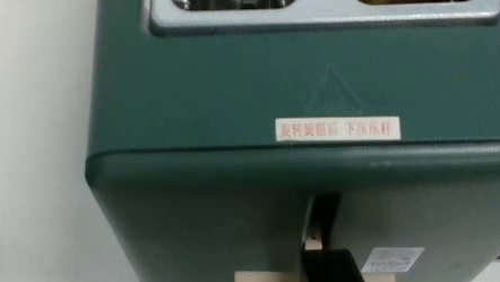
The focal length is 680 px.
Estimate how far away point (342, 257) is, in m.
0.186
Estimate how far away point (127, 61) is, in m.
0.178
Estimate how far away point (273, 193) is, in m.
0.174
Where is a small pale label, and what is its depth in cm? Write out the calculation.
Pixel: (360, 128)
Edges: (276, 129), (399, 129)
Span in the image = 399 − 276 = 123 px
Actual span ≈ 3.0 cm
Distance from the camera = focal length × actual span ÷ span in the image = 680 × 3.0 ÷ 123 = 16.6 cm
